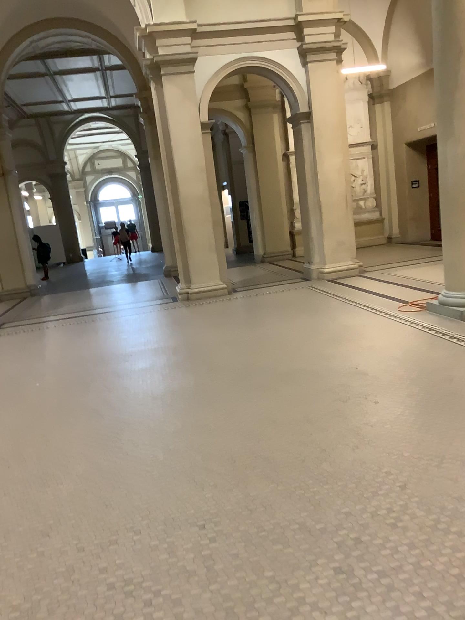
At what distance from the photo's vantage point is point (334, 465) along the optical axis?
298 centimetres

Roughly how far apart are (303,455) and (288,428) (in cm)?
41

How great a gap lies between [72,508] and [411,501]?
1.81 m

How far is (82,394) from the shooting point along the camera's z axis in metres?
4.69

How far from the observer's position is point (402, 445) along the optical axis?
3.11 meters

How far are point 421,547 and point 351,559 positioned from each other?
0.31 meters

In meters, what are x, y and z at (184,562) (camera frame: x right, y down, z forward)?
(-0.21, 1.16, 2.31)

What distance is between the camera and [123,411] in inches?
165

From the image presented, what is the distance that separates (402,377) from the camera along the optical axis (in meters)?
4.24

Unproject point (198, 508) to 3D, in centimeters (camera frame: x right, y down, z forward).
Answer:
(-17, 108, 270)

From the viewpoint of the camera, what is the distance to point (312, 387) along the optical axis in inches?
167

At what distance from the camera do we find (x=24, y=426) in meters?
4.14

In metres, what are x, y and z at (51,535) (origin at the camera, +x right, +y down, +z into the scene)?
(-0.93, 1.19, 2.65)

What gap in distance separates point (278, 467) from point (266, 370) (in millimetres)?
1812

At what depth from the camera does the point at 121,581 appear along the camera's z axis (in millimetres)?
2234

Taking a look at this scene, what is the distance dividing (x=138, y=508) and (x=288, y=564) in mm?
935

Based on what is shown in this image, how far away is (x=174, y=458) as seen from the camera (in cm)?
330
